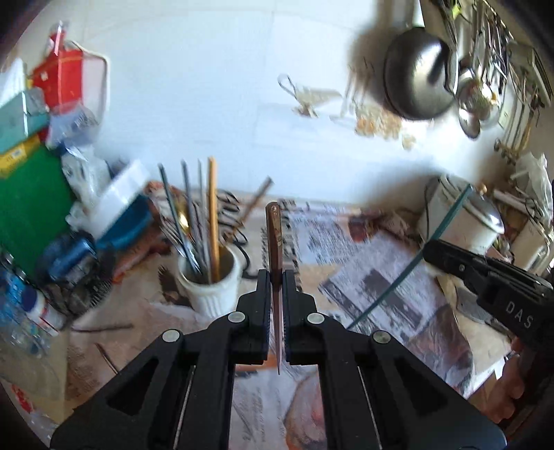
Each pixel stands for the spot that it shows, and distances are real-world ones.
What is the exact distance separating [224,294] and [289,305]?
20.8 centimetres

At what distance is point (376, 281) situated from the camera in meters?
0.410

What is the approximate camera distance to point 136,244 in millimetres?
353

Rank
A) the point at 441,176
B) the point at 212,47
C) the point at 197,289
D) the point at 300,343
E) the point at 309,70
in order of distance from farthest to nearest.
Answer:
1. the point at 441,176
2. the point at 309,70
3. the point at 212,47
4. the point at 197,289
5. the point at 300,343

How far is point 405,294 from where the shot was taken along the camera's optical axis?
15.45 inches

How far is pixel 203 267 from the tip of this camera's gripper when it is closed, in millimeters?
202

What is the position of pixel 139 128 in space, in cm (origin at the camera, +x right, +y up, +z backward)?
(-29.8, 20.3, -35.4)

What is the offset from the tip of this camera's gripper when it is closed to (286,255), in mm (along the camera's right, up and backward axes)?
(18, -32, -305)

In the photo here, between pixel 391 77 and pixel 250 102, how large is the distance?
28.5cm

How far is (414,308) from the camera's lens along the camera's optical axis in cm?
36.5

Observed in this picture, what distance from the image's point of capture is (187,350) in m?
0.063

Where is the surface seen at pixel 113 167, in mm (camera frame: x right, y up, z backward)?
(-329, 113, -323)

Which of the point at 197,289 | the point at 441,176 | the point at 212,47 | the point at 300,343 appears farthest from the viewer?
the point at 441,176

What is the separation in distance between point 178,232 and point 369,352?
27.3cm

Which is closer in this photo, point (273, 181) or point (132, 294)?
point (132, 294)

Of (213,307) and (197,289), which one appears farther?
(213,307)

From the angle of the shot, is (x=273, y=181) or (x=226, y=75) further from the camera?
(x=273, y=181)

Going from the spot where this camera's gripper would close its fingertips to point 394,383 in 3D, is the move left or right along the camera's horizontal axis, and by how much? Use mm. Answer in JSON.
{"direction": "right", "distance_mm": 35}

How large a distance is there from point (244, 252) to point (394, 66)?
18.92 inches

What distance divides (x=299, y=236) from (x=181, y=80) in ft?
1.386

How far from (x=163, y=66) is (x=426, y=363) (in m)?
0.761

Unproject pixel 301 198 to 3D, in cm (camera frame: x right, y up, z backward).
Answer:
(5.8, 6.2, -52.4)

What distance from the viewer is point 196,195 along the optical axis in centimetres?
45.3

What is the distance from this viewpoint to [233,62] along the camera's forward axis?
0.305 m

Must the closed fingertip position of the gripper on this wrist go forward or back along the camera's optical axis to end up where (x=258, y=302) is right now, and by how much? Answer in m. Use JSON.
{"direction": "back", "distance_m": 0.042}

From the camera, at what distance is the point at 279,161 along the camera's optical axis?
0.455 metres

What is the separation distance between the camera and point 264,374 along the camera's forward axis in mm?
249
